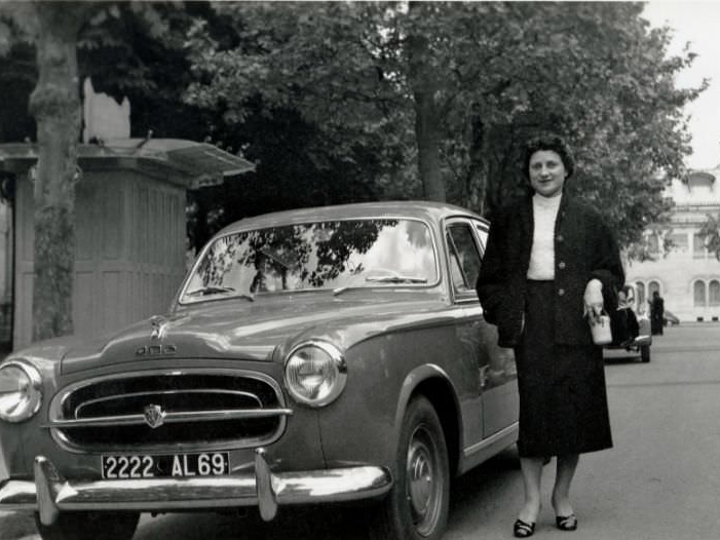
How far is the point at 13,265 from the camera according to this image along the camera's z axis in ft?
56.3

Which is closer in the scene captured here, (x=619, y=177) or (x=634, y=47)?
(x=634, y=47)

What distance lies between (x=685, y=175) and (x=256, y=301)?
29677 mm

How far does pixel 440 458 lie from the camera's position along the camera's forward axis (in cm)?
542

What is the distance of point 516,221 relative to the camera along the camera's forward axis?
229 inches

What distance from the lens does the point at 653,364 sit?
2170cm

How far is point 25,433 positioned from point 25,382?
0.23m

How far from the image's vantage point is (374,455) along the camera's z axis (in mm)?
4683

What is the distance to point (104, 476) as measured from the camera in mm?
4820

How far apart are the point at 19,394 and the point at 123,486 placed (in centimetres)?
72

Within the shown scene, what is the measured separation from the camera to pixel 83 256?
16279 mm

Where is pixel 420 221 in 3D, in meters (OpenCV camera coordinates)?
(0.35, -0.28, 6.49)

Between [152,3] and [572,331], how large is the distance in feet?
18.0

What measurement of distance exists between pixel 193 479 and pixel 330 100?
57.1ft

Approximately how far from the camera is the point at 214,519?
662 centimetres

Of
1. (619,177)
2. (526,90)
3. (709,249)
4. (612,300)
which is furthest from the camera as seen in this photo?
(709,249)

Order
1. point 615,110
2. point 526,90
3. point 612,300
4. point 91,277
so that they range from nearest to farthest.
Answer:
point 612,300, point 91,277, point 526,90, point 615,110

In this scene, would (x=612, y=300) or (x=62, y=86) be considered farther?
(x=62, y=86)

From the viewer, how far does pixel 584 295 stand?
18.4 ft

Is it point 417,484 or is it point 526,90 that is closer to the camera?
point 417,484

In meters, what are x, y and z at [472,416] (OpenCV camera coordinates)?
(0.61, 0.79, 6.00)

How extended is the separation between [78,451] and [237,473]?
2.51ft

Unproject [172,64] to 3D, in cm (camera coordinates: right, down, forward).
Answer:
(-334, -366, 1984)
